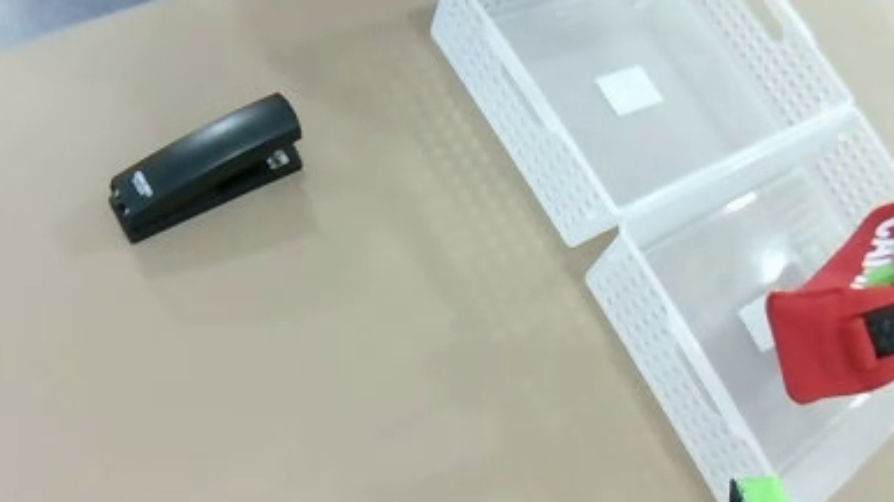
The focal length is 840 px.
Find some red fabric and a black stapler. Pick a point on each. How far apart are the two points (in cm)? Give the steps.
Red fabric: at (821, 338), depth ≈ 45.9 cm
Black stapler: at (244, 151), depth ≈ 46.8 cm
Difference across the image ≈ 35.5 cm
Depth difference = 46.8 − 45.9 = 0.9 cm
Total distance = √(difference across the image² + depth difference²) = √(35.5² + 0.9²) = 35.5 cm
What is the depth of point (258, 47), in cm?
55.5
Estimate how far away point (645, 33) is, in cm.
67.2
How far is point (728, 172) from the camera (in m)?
0.548
